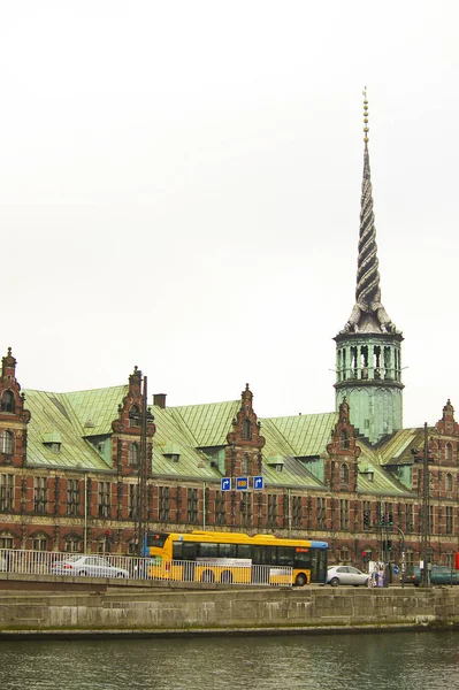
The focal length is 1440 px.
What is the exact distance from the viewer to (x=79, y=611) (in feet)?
235

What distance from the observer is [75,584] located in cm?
7638

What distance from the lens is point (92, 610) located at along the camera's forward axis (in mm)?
72250

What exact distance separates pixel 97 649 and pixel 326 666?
1106cm

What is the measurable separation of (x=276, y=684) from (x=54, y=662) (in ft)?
32.7

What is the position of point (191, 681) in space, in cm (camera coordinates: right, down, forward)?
(-162, 1440, 6159)

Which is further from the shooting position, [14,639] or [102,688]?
[14,639]

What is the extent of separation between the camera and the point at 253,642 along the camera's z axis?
77.0 metres

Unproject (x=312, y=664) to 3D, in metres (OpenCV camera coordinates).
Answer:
(3.95, 15.24, 68.69)

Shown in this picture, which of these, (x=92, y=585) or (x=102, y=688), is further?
(x=92, y=585)

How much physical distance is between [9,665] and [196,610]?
1632cm

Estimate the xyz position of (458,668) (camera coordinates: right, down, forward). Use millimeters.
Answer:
(11046, 15626, 69438)

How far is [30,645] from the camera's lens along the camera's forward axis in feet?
225

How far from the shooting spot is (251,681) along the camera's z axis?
6272 centimetres

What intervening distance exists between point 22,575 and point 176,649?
9067 millimetres

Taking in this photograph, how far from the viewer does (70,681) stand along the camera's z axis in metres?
59.4

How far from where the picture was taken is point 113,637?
7344 cm

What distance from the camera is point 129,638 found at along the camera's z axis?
73938mm

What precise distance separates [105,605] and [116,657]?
5943 mm

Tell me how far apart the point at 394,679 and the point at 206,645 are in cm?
1238
